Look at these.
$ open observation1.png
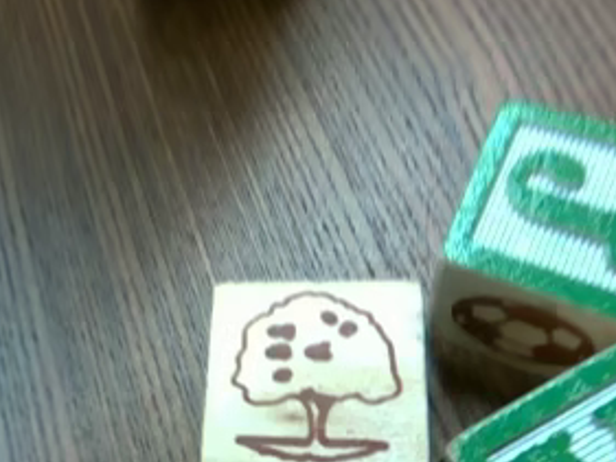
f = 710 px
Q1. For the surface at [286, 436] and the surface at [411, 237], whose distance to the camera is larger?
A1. surface at [411, 237]

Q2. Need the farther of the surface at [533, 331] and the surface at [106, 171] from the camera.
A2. surface at [106, 171]

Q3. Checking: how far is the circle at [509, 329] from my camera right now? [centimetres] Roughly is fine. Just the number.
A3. 11

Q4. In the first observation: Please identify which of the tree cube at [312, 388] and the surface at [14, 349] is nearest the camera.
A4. tree cube at [312, 388]

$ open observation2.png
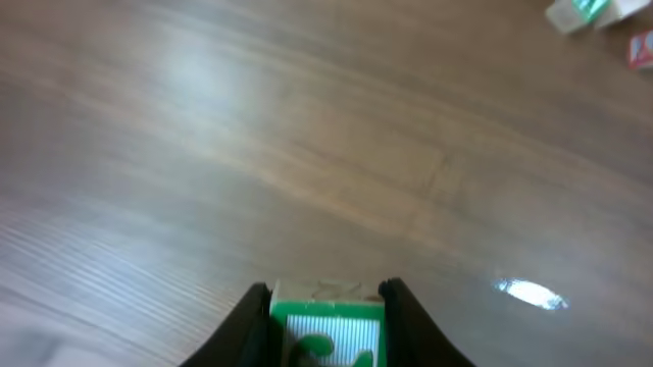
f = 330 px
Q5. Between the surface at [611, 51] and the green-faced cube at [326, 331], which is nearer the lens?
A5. green-faced cube at [326, 331]

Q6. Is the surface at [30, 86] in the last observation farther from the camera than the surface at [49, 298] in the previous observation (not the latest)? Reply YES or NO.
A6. YES

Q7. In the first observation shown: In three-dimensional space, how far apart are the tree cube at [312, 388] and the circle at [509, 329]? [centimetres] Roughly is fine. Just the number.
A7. 4

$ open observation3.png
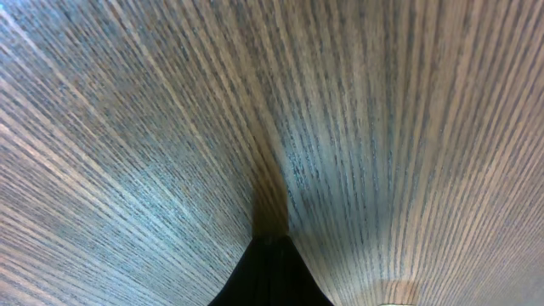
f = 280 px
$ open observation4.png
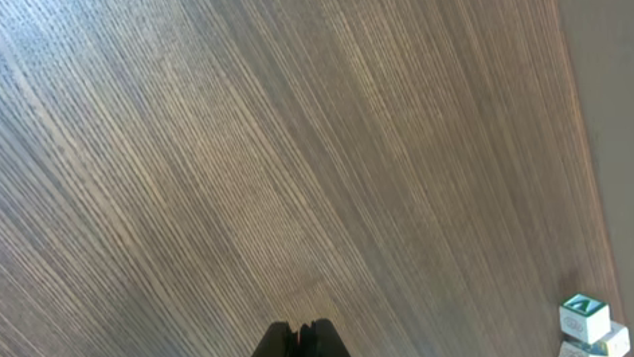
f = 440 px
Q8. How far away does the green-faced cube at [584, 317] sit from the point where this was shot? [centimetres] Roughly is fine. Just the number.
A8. 40

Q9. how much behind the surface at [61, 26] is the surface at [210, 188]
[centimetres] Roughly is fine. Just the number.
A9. 4

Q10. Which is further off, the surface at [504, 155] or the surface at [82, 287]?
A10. surface at [504, 155]

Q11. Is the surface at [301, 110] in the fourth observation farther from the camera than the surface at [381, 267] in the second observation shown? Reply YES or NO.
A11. NO

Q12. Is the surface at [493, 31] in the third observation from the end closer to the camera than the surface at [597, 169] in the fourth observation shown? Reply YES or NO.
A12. YES

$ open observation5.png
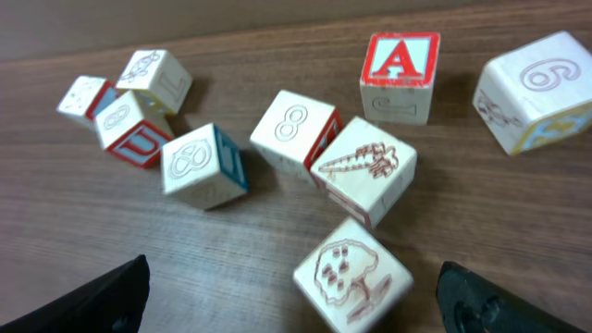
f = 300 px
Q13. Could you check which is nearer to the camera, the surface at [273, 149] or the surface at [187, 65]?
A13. surface at [273, 149]

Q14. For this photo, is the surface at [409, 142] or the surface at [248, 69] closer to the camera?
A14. surface at [409, 142]

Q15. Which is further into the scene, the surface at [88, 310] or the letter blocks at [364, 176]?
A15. letter blocks at [364, 176]

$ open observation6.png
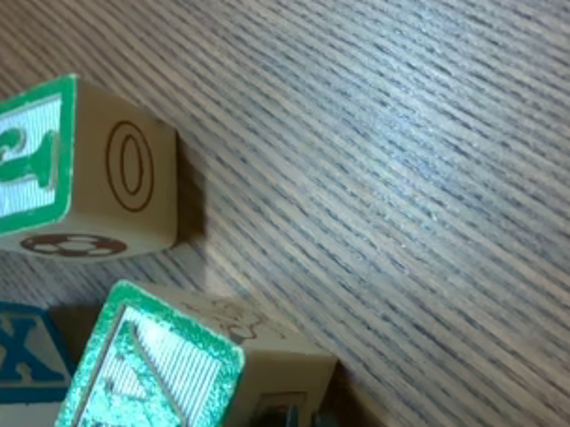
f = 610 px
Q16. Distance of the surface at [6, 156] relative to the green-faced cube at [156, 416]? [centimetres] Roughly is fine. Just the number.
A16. 7

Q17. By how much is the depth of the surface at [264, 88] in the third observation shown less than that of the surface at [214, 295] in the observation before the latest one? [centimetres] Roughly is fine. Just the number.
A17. 8

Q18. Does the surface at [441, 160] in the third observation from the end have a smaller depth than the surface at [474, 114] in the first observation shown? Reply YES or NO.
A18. NO

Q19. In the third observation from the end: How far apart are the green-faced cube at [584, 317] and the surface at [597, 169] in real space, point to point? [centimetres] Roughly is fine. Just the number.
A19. 14

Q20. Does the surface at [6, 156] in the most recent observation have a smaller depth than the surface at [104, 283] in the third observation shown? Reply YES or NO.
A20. NO

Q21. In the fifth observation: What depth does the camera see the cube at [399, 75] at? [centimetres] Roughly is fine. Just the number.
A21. 13

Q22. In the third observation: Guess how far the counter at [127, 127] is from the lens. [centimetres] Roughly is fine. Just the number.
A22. 6

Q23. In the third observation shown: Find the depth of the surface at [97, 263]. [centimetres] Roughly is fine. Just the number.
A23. 9

